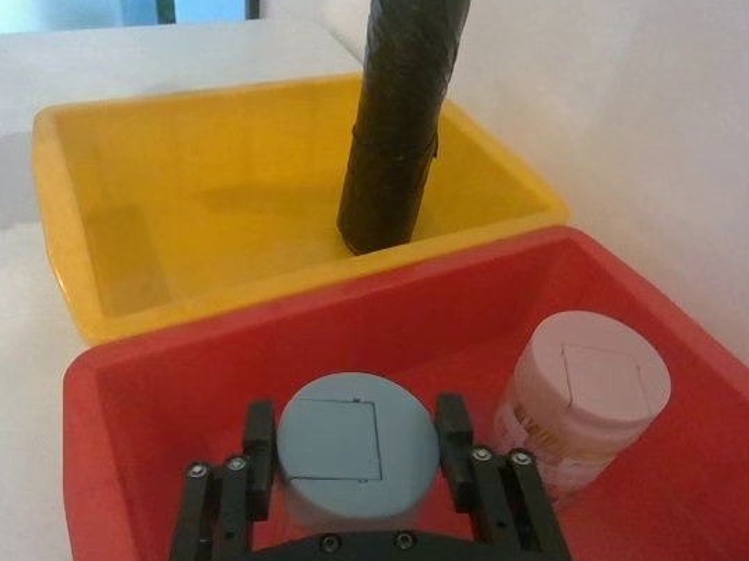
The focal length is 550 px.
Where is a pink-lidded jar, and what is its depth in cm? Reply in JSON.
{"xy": [584, 393], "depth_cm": 18.2}
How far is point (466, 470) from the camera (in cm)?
15.2
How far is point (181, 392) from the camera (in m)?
0.21
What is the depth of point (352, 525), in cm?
15.8
